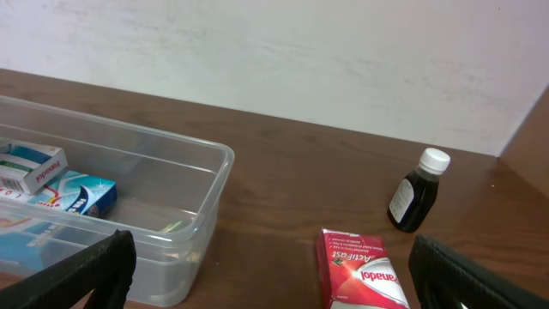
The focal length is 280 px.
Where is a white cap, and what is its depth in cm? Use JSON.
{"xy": [435, 159], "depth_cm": 32.6}
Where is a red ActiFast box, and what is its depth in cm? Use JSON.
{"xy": [358, 281], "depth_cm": 24.7}
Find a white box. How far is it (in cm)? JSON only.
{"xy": [33, 162], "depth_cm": 26.9}
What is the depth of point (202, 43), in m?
0.541
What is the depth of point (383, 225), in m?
0.372
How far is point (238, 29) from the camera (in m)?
0.527
